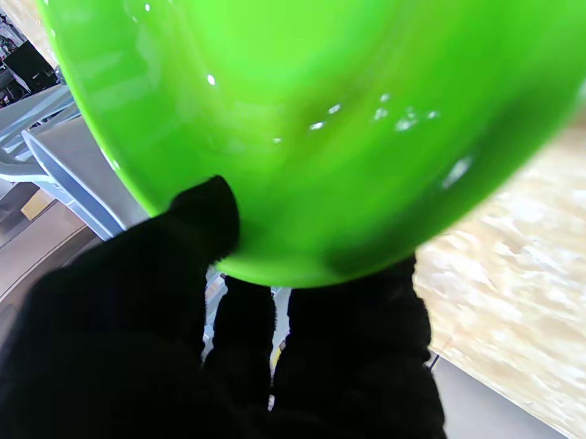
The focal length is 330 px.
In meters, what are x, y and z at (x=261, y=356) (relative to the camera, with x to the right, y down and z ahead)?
(-0.011, 0.047, 0.112)

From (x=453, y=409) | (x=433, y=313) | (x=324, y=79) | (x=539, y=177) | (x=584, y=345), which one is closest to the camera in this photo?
(x=324, y=79)

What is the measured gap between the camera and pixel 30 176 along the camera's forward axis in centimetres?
29.5

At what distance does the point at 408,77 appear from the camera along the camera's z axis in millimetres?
105

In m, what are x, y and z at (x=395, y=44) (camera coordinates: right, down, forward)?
(0.031, -0.054, 0.108)

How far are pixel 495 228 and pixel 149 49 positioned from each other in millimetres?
219

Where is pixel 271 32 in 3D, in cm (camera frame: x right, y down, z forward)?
(-0.9, -7.4, 13.3)

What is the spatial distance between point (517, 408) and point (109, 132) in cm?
54.3

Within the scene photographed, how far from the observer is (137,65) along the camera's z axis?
0.481 feet

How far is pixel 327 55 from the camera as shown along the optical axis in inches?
4.96

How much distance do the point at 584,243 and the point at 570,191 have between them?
3.7 cm

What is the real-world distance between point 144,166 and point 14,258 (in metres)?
0.856

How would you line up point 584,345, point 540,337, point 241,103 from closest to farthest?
point 241,103 → point 584,345 → point 540,337

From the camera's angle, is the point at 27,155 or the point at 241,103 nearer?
the point at 241,103

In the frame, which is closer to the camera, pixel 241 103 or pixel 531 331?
pixel 241 103

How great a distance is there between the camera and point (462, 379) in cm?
46.6

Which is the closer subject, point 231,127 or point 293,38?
point 293,38

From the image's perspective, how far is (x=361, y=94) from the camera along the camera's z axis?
12.0 centimetres

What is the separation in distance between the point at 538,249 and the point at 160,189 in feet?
0.700

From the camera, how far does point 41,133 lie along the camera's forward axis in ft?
0.791

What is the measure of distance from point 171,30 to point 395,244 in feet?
0.445

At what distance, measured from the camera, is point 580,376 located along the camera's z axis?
0.958 feet

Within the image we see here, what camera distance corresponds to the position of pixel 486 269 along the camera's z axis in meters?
0.261
